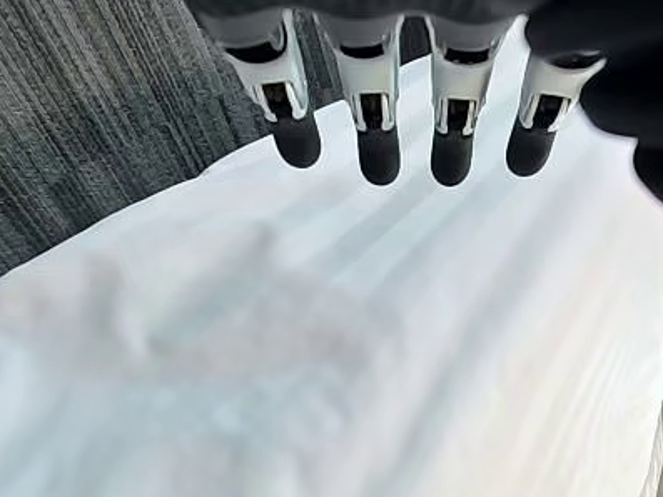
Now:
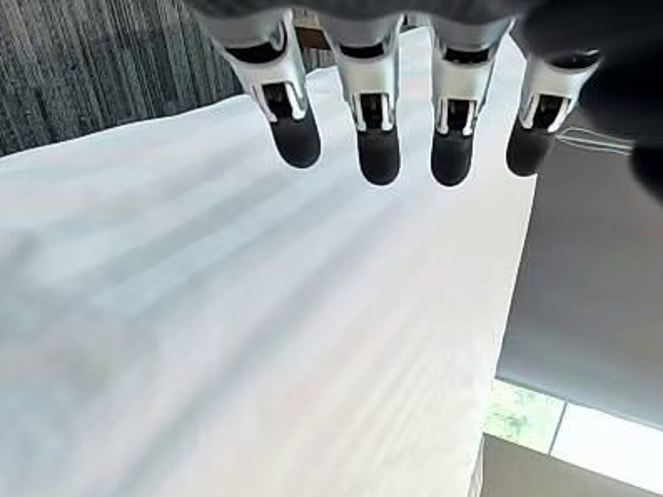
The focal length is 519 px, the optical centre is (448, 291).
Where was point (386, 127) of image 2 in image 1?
on the gripper
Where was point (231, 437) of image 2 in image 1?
[482, 409]
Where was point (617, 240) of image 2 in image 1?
out of view
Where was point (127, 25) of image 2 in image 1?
hidden
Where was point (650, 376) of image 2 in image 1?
out of view
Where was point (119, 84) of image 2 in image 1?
hidden
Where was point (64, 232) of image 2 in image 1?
[293, 219]
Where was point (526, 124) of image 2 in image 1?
on the gripper
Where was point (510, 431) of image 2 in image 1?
out of view
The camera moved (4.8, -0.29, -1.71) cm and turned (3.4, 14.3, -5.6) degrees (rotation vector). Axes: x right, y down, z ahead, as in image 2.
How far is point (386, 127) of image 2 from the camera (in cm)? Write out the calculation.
Match in image 1: it moves with the camera, so can't triangulate
Depth ≈ 15.6 cm
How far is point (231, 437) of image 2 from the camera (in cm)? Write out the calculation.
Match in image 1: (482, 409)
Lens distortion: small
Corrected for the turn = (482, 409) rotated by (-3.4, -14.3, 5.6) degrees = (337, 441)
Disparity in x = 337 - 231 = 106 px
Pixels from centre = 337 - 448 = -111 px
Depth = (focal length · move right - pixels from centre · move ahead) / disparity = (519 · 4.8 - (-111) · (-1.71)) / 106 = (2491.2 - 189.81) / 106 = 2301.39 / 106 = 21.7 cm
